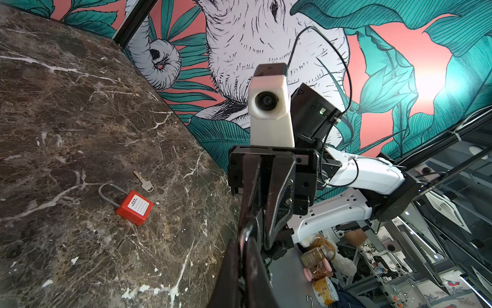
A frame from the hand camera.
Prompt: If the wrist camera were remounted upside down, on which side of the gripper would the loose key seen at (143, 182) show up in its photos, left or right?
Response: right

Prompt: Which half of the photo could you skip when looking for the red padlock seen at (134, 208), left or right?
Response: right

